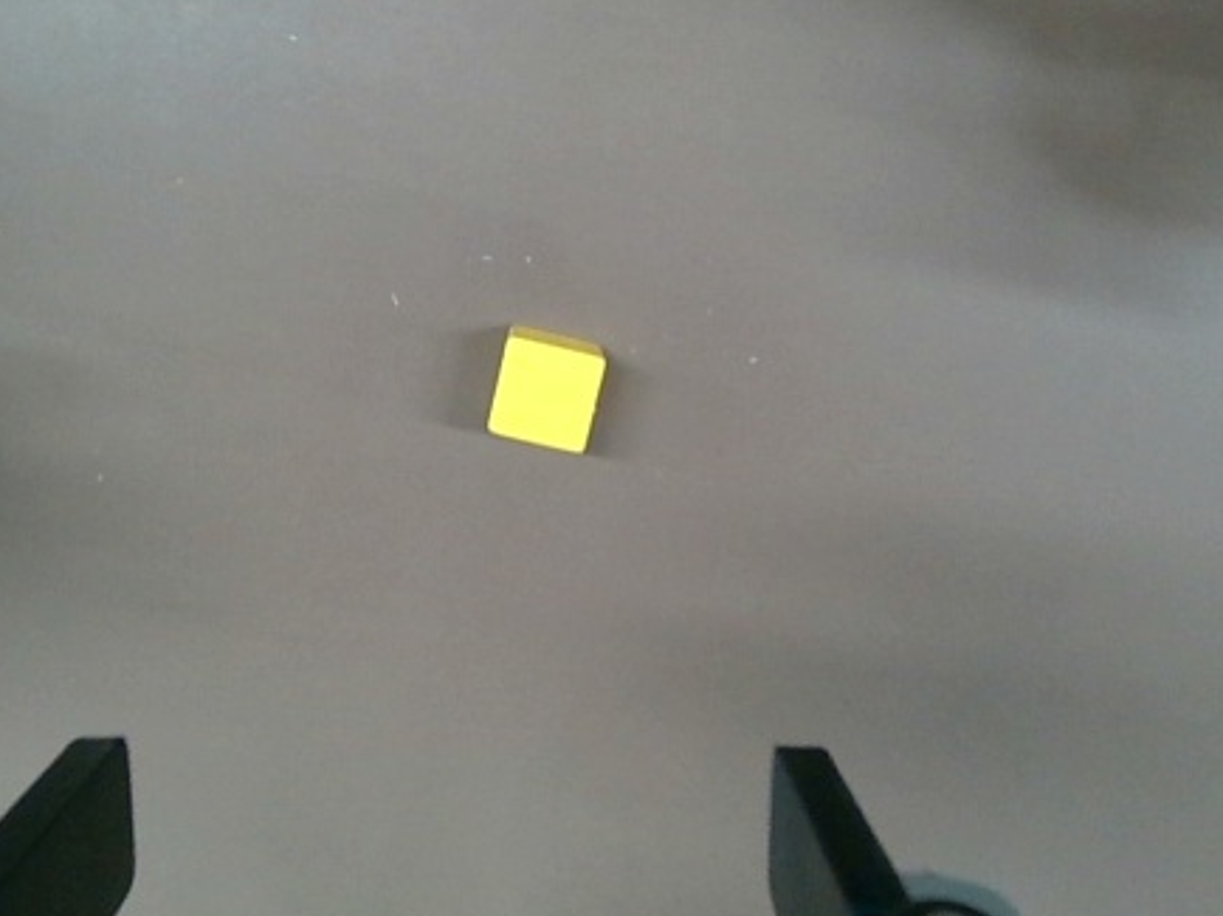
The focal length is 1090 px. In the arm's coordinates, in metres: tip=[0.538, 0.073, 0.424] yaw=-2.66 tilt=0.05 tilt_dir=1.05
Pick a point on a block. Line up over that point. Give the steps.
Block: pixel (548, 390)
Where the gripper would land: (536, 385)
Error right in the image ≈ 0.006 m
Error up in the image ≈ -0.002 m
Image right, in the arm's axes = (cos(yaw), sin(yaw)) = (cos(-2.66), sin(-2.66)) = (-0.886, -0.463)
Image up, in the arm's axes = (-sin(yaw), cos(yaw)) = (0.463, -0.886)
Move = error right × image right + error up × image up = 0.006 × (-0.886, -0.463) + (-0.002) × (0.463, -0.886) = (-0.006, -0.001) m
New position = tip + move = (0.538, 0.073) + (-0.006, -0.001) = (0.532, 0.072) m
Length of the move = √((-0.006)² + (-0.001)²) = 0.006 m
Lined up before moving (within 0.02 m)? 0.006 < 0.02, so yes
